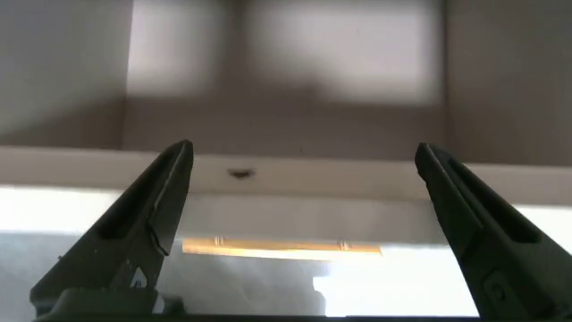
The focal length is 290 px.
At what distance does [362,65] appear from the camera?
0.982 feet

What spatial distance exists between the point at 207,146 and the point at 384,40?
21.2 centimetres

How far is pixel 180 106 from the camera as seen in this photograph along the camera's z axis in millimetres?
303

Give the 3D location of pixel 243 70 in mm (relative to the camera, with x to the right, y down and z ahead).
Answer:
(-43, -94, 302)

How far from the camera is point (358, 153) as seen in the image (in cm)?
29.7

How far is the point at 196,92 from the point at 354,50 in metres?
0.170

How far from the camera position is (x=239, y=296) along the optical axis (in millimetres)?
292

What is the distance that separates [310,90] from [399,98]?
0.092 metres

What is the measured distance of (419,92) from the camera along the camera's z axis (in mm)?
297

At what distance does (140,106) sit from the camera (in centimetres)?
29.8

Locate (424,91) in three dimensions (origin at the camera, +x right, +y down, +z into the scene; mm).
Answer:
(143, -70, 296)

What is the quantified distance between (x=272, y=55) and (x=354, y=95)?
0.094m

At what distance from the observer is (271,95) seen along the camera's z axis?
30.3 cm

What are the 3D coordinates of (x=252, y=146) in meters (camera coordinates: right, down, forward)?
(-0.033, -0.015, 0.300)

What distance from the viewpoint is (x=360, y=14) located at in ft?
0.973

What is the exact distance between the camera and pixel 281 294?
11.44 inches

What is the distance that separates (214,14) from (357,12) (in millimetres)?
146

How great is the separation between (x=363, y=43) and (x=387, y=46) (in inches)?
0.98
